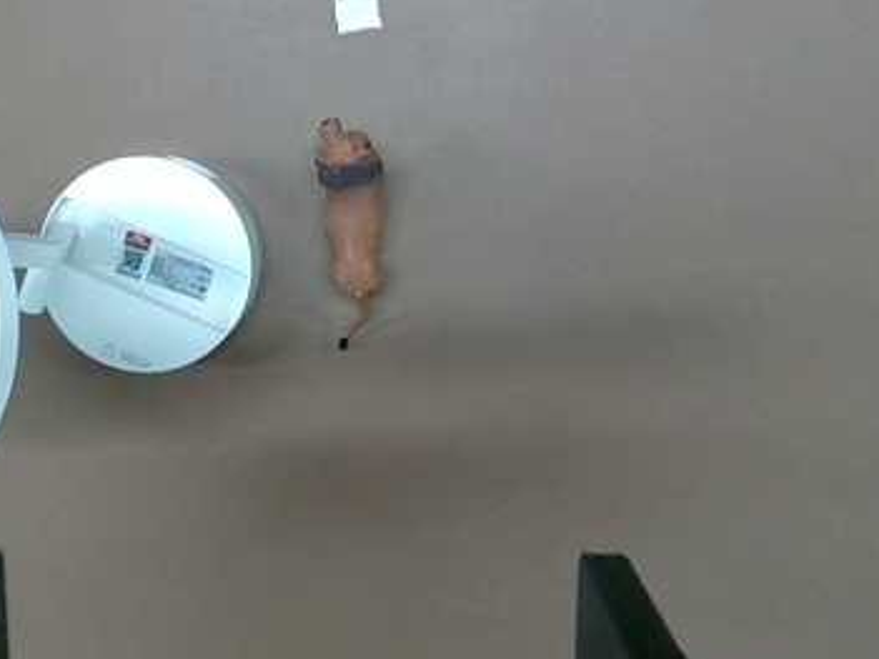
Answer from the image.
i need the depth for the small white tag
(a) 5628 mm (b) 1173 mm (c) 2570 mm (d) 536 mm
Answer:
d
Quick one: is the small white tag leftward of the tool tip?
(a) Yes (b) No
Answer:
b
